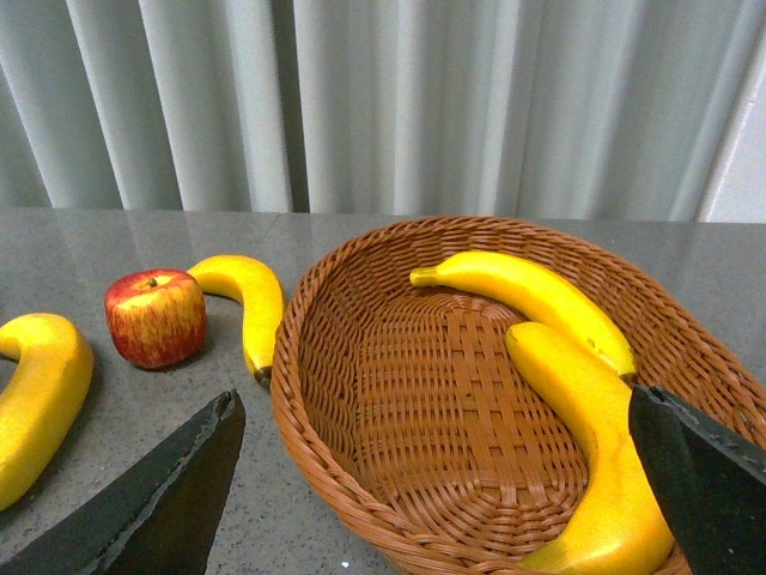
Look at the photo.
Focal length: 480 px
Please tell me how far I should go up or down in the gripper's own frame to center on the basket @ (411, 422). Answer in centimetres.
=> down by 14.6 centimetres
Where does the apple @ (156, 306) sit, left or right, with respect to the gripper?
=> left
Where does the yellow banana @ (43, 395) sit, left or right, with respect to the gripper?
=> left
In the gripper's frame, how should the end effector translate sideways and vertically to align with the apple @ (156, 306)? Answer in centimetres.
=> left by 16.8 centimetres / down by 10.4 centimetres
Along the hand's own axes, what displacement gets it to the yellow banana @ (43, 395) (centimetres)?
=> left by 21.1 centimetres / down by 12.3 centimetres / forward by 13.5 centimetres
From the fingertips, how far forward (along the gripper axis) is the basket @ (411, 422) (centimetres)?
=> 13.9 centimetres
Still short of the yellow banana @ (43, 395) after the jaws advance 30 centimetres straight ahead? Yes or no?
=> no
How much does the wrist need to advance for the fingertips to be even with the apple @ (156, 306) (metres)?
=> 0.206 metres
